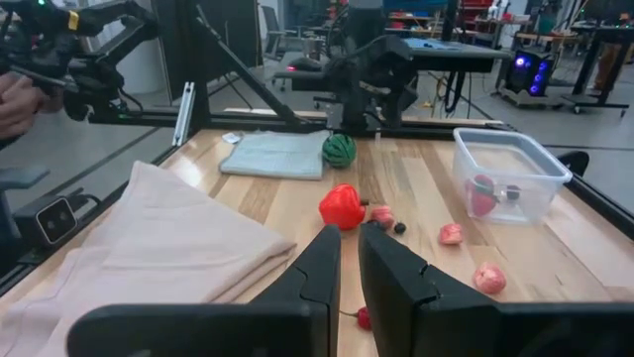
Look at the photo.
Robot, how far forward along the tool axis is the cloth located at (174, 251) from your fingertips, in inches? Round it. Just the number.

9

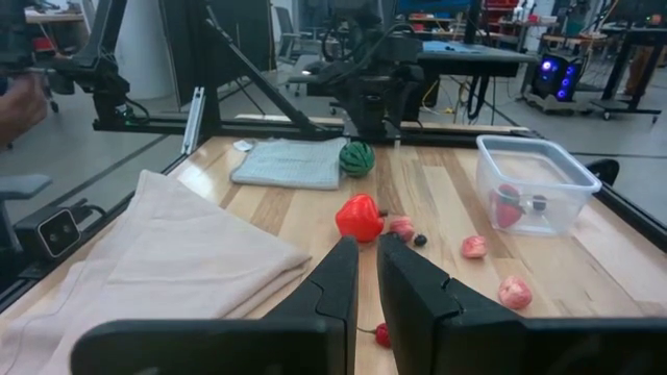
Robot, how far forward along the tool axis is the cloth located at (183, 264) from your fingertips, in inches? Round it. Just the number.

9

